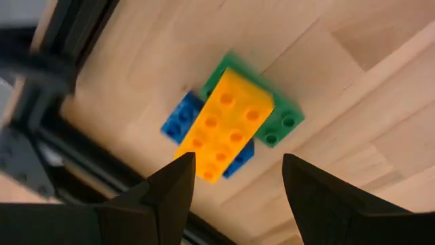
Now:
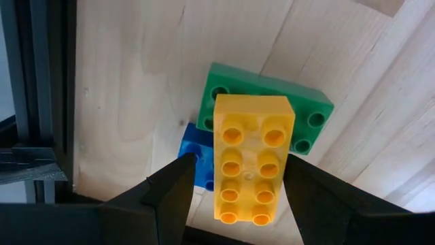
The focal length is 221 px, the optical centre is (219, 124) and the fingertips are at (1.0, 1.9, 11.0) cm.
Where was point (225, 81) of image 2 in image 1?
[234, 67]
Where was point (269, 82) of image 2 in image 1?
[266, 81]
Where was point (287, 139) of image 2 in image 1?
[259, 122]
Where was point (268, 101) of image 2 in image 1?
[259, 91]
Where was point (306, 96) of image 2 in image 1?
[288, 103]
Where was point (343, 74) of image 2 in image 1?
[320, 99]
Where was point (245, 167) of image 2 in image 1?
[220, 128]
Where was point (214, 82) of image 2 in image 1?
[226, 65]
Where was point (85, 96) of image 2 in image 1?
[111, 36]
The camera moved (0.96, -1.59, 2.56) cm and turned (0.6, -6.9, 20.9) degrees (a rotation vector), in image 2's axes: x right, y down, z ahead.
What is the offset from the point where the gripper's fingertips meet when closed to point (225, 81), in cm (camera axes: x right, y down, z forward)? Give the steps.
Same point in image 1: (234, 67)
Lens distortion: small
Without the rotation = (234, 67) rotated by (-0.6, 6.9, -20.9) degrees = (239, 62)
Shift in y = 62 - 81 = -19 px
Pixels from centre = 62 - 124 = -62 px
Depth = (focal length * move down - pixels from centre * move ahead) / shift = (221 * (-1.59) - (-62) * 2.56) / (-19) = (-351.39 - (-158.72)) / (-19) = -192.67 / (-19) = 10.1 cm
Right of the camera = (x - centre x) * depth / focal length = (225 - 219) * 10.1 / 221 = 0.3 cm
Down from the camera = (y - centre y) * depth / focal length = (81 - 124) * 10.1 / 221 = -2.0 cm
Offset = (right, down, depth) - fingertips = (0.3, -2.0, 10.1) - (1.0, 1.9, 11.0) = (-0.7, -3.9, -0.9) cm
Between the fingers? no
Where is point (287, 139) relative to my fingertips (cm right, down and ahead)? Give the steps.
Same point in image 1: (259, 122)
Lens distortion: small
Without the rotation = (259, 122) rotated by (-0.6, 6.9, -20.9) degrees = (284, 105)
Shift in y = 105 - 139 = -34 px
Pixels from centre = 105 - 124 = -19 px
Depth = (focal length * move down - pixels from centre * move ahead) / shift = (221 * (-1.59) - (-19) * 2.56) / (-34) = (-351.39 - (-48.64)) / (-34) = -302.75 / (-34) = 8.9 cm
Right of the camera = (x - centre x) * depth / focal length = (287 - 219) * 8.9 / 221 = 2.7 cm
Down from the camera = (y - centre y) * depth / focal length = (139 - 124) * 8.9 / 221 = 0.6 cm
Offset = (right, down, depth) - fingertips = (2.7, 0.6, 8.9) - (1.0, 1.9, 11.0) = (1.7, -1.3, -2.1) cm
Between the fingers? no
